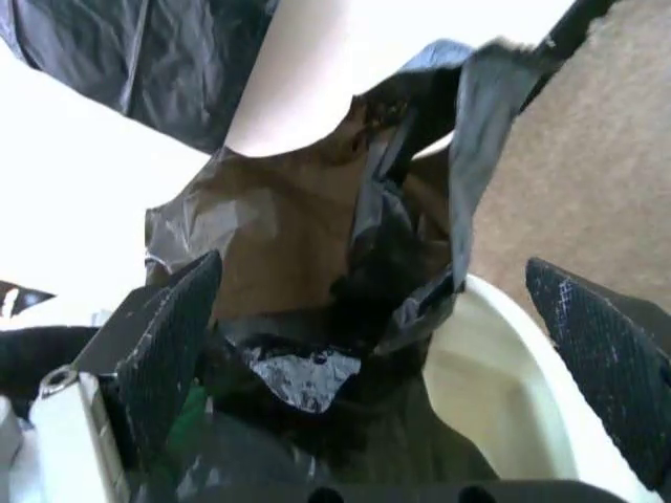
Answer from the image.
The image puts point (96, 175) at a depth of 52.4 cm.
The camera's distance to point (578, 242) comes out to 43.5 cm.
From the lens, point (182, 177) is about 54.9 cm away.
From where the picture was taken, point (629, 275) is about 38.4 cm away.
